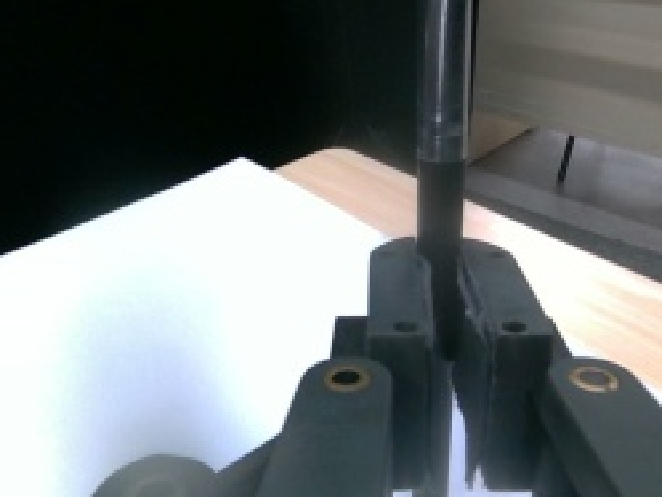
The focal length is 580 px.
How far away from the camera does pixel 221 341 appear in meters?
0.32

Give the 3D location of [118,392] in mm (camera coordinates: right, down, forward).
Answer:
(-107, 73, 303)

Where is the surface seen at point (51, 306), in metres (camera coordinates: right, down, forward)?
(-0.171, 0.036, 0.373)

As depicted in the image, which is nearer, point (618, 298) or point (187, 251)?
point (618, 298)

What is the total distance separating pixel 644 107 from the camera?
124.0cm

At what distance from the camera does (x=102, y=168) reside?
749mm

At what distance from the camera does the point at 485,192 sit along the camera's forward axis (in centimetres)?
174.4

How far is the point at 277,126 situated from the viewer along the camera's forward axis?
0.93 metres

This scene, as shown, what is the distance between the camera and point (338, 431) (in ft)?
0.20

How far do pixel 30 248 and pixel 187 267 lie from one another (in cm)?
13.2

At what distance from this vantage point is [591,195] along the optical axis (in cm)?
164.8

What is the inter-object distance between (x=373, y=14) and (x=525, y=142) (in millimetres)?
1169

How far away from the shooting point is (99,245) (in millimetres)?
429

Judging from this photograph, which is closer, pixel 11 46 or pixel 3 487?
pixel 3 487

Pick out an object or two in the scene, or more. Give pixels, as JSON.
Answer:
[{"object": "upright brush", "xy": [445, 134]}]

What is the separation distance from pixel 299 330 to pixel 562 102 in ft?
4.25

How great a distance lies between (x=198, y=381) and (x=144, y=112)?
0.55 metres

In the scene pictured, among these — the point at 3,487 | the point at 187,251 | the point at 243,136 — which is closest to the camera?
the point at 3,487
